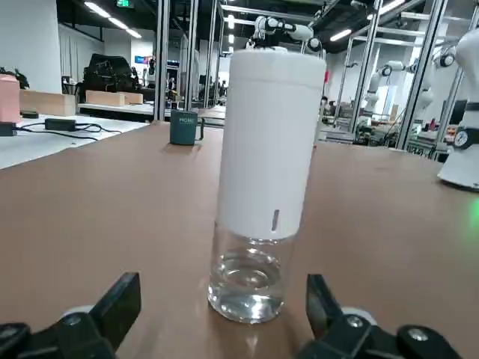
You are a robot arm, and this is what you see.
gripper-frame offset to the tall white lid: 25 mm right / 73 mm up / 27 mm forward
